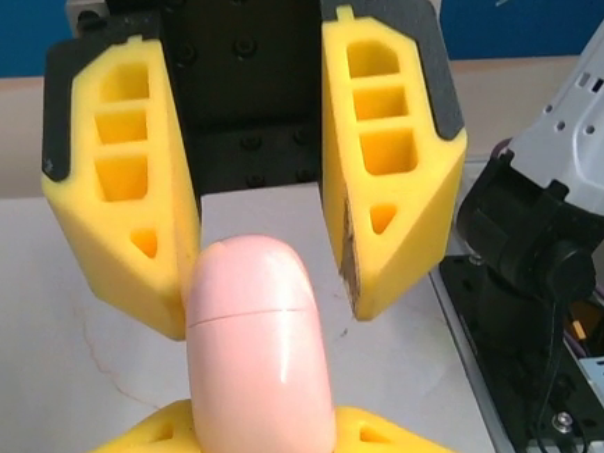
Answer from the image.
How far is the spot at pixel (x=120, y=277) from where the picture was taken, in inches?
4.0 inches
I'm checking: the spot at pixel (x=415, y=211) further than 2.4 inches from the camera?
yep
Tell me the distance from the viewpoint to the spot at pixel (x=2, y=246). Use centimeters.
56.0 centimeters
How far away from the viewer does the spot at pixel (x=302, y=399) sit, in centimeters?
7.1 centimeters
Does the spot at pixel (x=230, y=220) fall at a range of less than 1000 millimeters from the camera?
yep
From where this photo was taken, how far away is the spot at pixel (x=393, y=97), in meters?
0.118 meters
